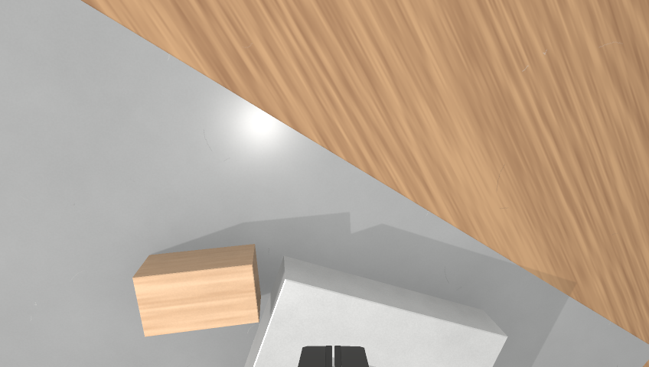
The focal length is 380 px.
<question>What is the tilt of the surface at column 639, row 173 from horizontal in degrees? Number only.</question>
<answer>0</answer>
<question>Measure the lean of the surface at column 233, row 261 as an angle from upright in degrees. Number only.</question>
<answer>0</answer>
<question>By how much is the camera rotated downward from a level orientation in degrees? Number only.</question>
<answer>74</answer>
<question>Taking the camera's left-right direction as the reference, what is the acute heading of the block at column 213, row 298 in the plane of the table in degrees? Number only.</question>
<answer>3</answer>
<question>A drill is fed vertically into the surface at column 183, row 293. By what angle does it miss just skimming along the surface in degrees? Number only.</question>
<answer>90</answer>
